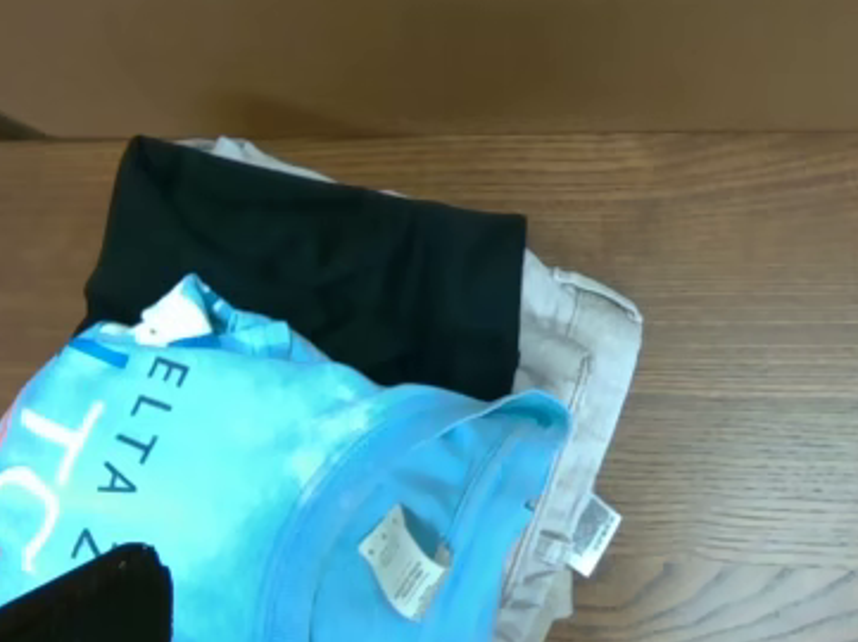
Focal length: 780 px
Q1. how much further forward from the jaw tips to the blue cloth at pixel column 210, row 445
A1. Around 16.7 centimetres to go.

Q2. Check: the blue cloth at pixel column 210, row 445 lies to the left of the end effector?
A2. Yes

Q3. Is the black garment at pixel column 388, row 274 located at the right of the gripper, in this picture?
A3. No

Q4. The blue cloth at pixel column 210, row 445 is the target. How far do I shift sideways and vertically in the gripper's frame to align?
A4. It's 12.4 centimetres left and 9.9 centimetres down.

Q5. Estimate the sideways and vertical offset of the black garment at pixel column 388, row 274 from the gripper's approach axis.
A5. Go 7.4 centimetres left and 7.3 centimetres down.

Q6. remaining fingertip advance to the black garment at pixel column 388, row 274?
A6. 27.0 centimetres forward.

